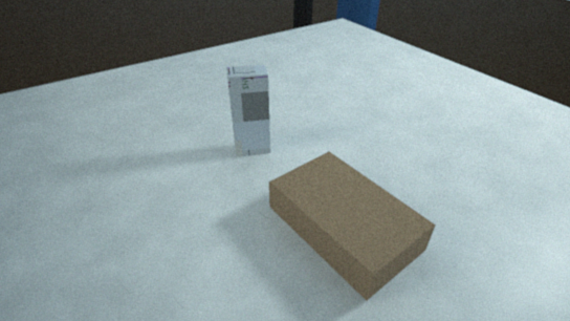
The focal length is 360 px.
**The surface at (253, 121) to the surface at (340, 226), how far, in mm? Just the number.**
190

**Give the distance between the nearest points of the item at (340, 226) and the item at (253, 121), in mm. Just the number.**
83

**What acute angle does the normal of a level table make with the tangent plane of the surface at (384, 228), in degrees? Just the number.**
90

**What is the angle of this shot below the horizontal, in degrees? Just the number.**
39

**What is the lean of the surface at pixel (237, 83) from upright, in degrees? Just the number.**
0

